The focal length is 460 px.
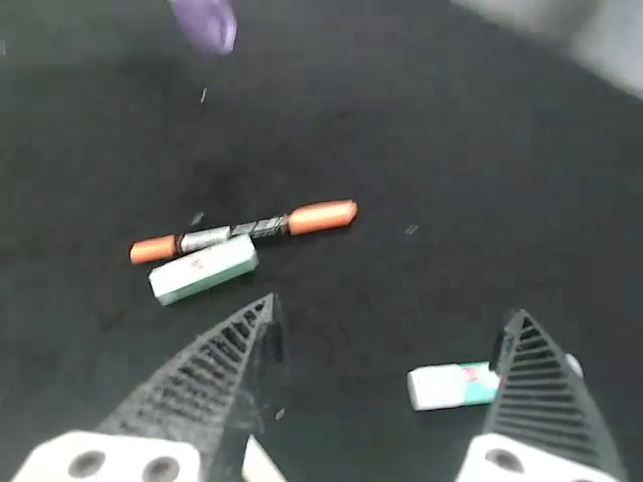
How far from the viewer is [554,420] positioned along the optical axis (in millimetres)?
82

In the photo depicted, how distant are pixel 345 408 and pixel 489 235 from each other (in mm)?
142

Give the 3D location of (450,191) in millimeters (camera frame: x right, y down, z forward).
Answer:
(91, -31, 308)

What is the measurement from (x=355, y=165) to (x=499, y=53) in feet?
0.53

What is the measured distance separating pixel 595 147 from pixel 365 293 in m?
0.20

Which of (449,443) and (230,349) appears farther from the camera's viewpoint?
(449,443)

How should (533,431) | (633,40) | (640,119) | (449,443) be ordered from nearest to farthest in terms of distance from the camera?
(533,431), (449,443), (640,119), (633,40)

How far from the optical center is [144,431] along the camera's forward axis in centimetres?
8.0

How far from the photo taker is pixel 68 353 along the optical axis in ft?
0.85

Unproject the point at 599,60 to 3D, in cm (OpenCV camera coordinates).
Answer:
(32.3, -20.1, 52.1)

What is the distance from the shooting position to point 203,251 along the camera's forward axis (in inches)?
10.88

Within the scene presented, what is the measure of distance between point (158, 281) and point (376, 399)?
14.0cm

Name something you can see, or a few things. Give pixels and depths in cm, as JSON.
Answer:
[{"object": "orange marker", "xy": [246, 229], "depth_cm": 29.3}, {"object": "white-green eraser", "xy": [203, 272], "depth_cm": 27.0}]

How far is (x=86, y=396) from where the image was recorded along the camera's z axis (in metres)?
0.25

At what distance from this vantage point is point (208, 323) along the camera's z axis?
0.878 feet

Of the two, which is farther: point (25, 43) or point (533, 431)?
point (25, 43)

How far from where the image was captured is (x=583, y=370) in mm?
255

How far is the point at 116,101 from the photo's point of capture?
1.132ft
